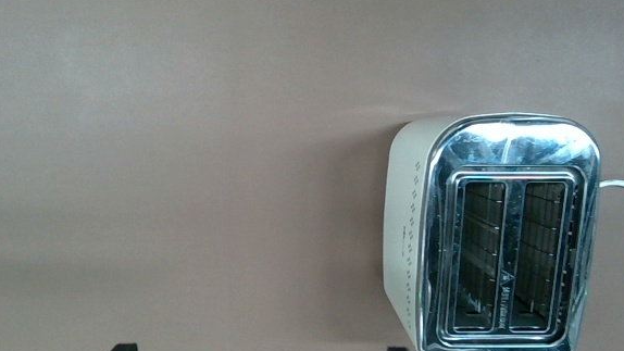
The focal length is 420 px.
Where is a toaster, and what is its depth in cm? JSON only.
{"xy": [493, 192], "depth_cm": 37.1}
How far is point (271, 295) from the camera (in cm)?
56.4
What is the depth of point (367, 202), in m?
0.542
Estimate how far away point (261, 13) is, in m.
0.501
